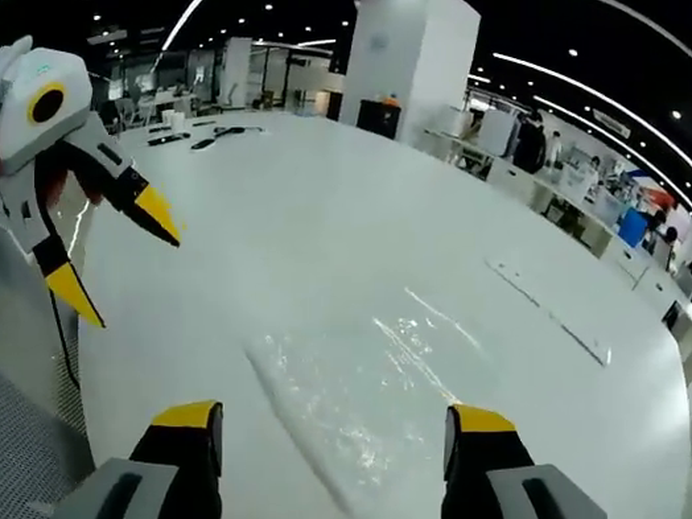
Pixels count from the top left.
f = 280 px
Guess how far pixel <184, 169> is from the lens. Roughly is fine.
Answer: around 57 centimeters
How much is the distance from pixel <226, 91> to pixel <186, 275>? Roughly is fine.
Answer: around 580 centimeters
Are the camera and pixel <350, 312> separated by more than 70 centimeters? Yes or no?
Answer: no
